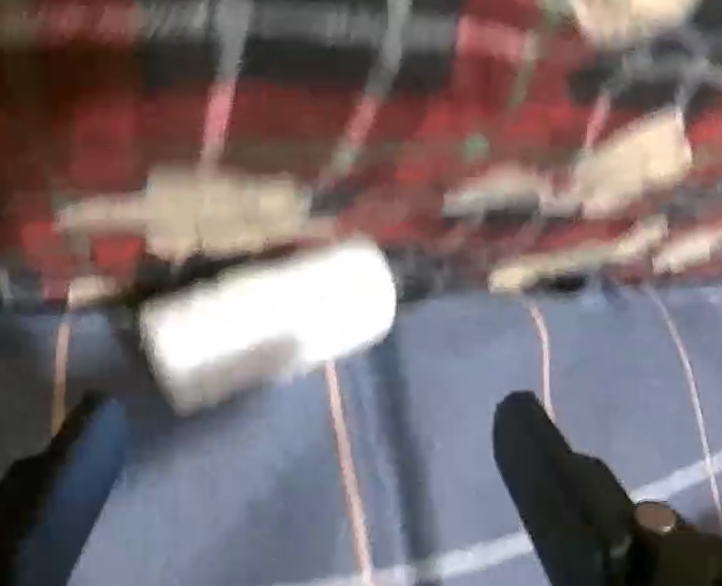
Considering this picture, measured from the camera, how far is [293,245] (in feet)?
0.531

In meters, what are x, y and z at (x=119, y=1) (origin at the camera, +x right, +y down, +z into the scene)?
(-0.036, -0.044, 0.074)

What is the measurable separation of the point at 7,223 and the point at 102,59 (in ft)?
0.194

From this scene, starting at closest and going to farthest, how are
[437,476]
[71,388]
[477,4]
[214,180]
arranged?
[477,4], [214,180], [71,388], [437,476]

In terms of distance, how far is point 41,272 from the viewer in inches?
5.69

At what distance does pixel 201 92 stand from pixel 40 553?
0.083m

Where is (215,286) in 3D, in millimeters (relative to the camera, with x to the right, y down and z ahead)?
(-44, -2, 170)

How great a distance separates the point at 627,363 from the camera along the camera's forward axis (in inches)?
9.86

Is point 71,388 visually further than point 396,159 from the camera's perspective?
Yes

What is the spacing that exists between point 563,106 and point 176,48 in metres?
0.089

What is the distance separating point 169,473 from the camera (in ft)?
0.536

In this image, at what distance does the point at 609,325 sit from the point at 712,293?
0.380 feet

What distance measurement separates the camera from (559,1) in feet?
0.311

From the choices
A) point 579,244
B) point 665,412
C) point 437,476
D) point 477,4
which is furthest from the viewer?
point 665,412

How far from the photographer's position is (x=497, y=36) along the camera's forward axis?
0.101 metres

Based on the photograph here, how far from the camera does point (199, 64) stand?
0.299 feet

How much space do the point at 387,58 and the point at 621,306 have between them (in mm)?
214

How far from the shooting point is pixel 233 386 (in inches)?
7.02

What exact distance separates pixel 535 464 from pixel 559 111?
0.269ft

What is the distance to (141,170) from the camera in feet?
0.374

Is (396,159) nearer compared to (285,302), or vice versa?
(396,159)

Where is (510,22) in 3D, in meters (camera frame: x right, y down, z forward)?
(0.029, -0.050, 0.098)

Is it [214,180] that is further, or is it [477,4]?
[214,180]
